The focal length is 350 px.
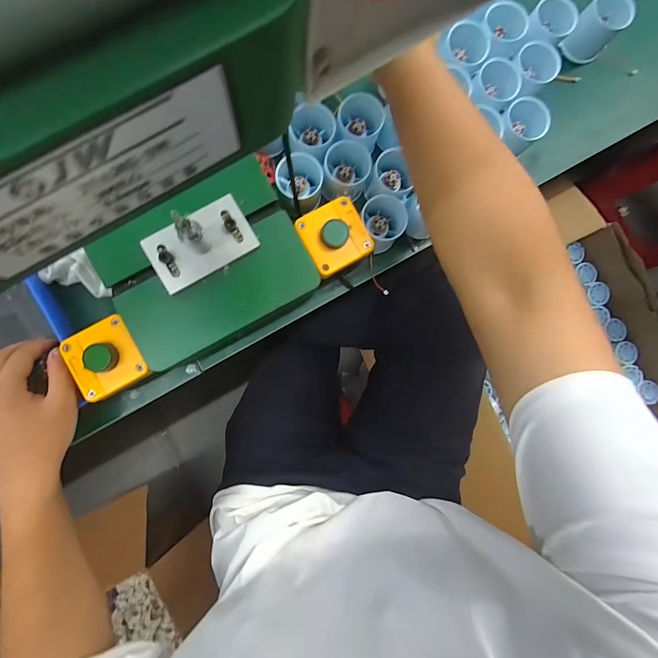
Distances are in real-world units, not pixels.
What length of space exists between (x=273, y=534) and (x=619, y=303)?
0.96 meters

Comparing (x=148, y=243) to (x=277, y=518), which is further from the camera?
(x=277, y=518)

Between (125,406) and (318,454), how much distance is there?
288 mm

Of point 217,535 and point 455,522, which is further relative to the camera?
point 217,535

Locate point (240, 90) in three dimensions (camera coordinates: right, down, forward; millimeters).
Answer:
(-21, -57, 80)

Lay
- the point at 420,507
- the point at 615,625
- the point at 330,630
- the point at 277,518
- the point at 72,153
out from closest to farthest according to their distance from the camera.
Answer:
the point at 72,153
the point at 615,625
the point at 330,630
the point at 420,507
the point at 277,518

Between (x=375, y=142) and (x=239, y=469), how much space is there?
0.55 meters

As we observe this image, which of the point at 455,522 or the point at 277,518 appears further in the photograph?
the point at 277,518

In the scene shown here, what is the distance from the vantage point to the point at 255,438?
1.958ft

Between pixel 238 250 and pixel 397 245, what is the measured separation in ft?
0.65

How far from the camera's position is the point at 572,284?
254mm

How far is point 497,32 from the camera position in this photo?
0.42 metres

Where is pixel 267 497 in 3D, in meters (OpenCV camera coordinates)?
(-0.087, 0.235, 0.490)

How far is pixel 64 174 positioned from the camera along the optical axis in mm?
72

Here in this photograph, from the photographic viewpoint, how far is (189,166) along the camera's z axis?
0.10 m

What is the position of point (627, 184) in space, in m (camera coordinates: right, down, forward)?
(0.984, -0.478, 1.187)

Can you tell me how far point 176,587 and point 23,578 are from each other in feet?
1.60

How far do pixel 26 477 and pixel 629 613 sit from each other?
43.1 cm

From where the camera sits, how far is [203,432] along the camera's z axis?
1145 millimetres

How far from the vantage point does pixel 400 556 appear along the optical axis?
12.94 inches

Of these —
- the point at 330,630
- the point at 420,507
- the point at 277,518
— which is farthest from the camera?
the point at 277,518

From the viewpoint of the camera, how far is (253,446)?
0.60m

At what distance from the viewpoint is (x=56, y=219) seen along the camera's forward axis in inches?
3.28
